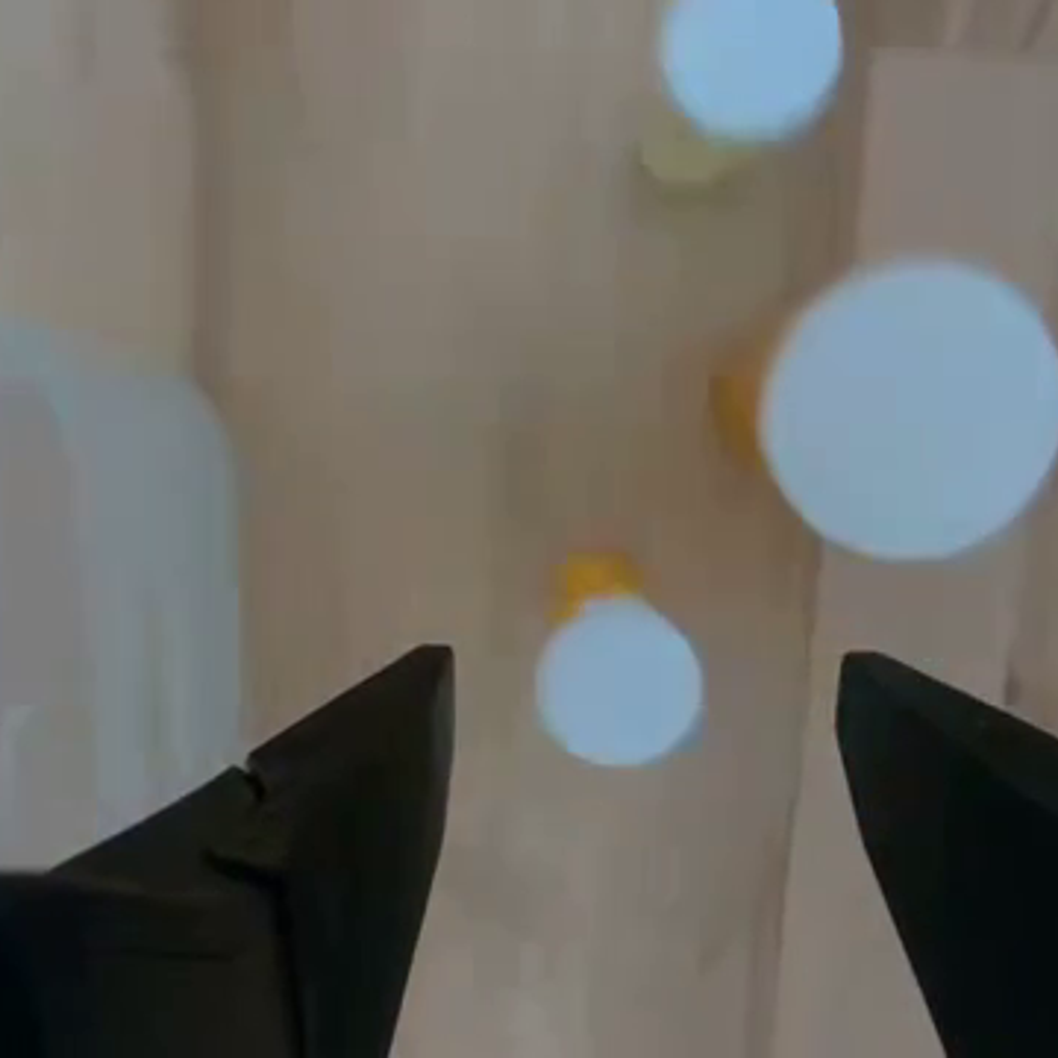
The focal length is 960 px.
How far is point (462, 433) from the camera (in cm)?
21.0
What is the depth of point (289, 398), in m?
0.206
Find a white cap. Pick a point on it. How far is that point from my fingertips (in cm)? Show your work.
Where the fingertips would meet: at (663, 706), depth ≈ 11.0 cm
White cap: at (909, 412), depth ≈ 14.7 cm
Ahead = object depth - fingertip depth = 14.7 - 11.0 = 3.7 cm
Right of the fingertips ≈ 4.2 cm
Down from the fingertips ≈ -3.9 cm
Total distance = √(ahead² + right² + down²) = √(3.7² + 4.2² + (-3.9)²) = 6.8 cm
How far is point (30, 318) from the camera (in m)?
0.199
